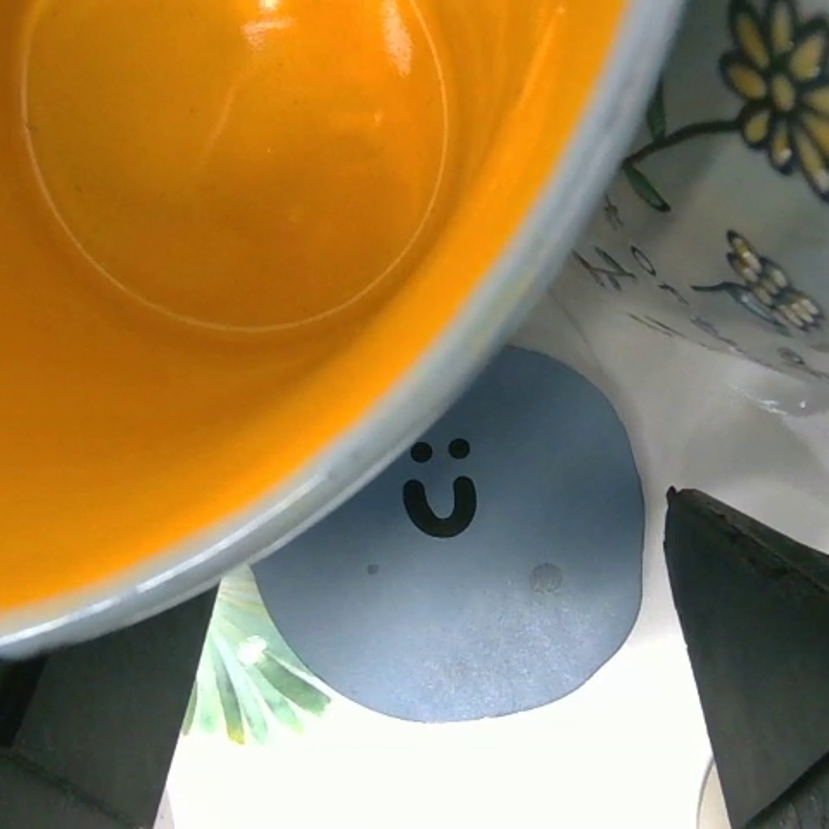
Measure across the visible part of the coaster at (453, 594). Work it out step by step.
Actual size ≈ 8.3 cm
Opposite edges: (340, 693), (629, 442)
Apparent size = sqrt((629 - 340)^2 + (693 - 442)^2) = 383 px
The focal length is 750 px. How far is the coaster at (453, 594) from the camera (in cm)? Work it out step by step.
Distance from the camera = focal length * actual size / apparent size = 750 * 8.3 / 383 = 16.3 cm
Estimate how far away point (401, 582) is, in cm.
15.8
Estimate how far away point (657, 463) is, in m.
0.156
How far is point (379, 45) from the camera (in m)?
0.128
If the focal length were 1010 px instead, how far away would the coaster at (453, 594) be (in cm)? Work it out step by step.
Distance from the camera = focal length * actual size / apparent size = 1010 * 8.3 / 383 = 21.9 cm
